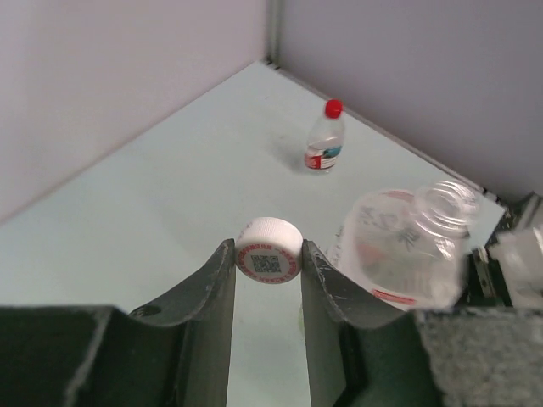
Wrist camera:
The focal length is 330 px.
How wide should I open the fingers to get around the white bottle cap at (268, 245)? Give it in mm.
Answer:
Somewhere near 27 mm.
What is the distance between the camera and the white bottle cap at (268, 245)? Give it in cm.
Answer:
I'd estimate 13.0 cm.
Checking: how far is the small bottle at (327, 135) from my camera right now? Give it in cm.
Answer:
Somewhere near 62.1 cm.
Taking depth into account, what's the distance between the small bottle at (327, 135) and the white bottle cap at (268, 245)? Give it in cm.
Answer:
It comes to 52.2 cm.
